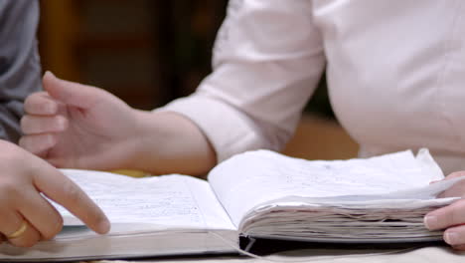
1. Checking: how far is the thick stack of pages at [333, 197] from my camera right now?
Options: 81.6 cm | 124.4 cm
81.6 cm
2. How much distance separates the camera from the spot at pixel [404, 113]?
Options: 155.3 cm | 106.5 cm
106.5 cm
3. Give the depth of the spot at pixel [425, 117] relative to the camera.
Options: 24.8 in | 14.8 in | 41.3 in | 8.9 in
41.3 in
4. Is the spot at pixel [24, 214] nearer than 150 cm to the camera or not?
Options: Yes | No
Yes
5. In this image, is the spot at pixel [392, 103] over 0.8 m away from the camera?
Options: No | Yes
Yes
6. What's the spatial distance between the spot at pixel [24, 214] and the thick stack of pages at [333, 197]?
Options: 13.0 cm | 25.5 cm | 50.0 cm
25.5 cm
